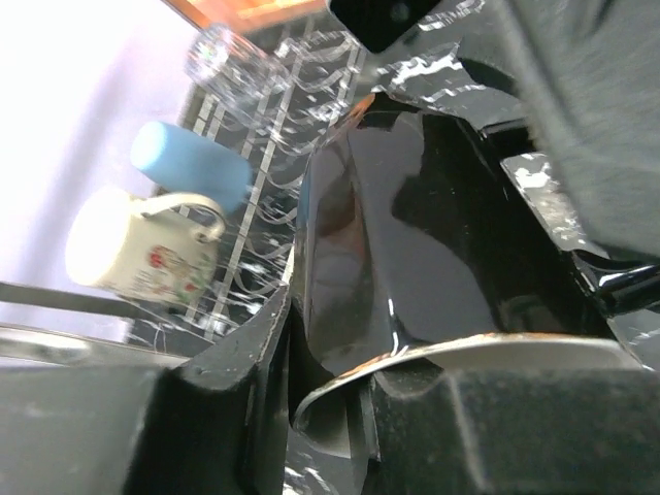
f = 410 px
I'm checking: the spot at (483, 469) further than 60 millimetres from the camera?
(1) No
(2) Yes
(1) No
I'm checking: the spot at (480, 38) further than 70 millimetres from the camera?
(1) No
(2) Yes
(2) Yes
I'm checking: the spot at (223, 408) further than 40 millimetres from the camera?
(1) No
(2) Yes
(2) Yes
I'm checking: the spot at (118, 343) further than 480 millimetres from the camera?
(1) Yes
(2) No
(2) No
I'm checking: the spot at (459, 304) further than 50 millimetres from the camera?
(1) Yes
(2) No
(1) Yes
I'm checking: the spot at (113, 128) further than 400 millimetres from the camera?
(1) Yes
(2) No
(1) Yes
